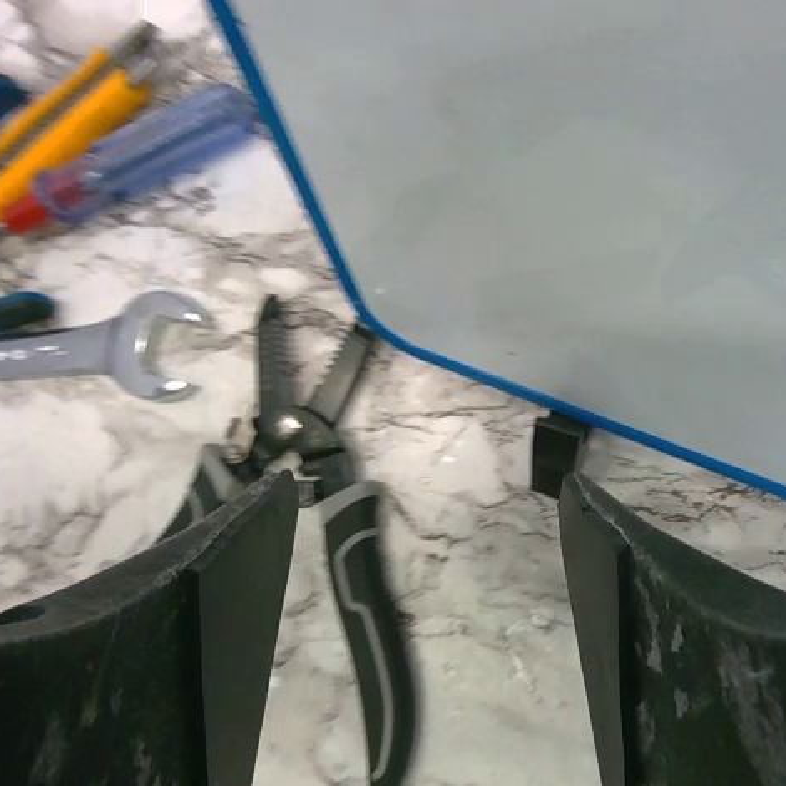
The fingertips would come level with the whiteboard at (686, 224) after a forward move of 1.0 cm.
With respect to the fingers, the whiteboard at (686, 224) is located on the right.
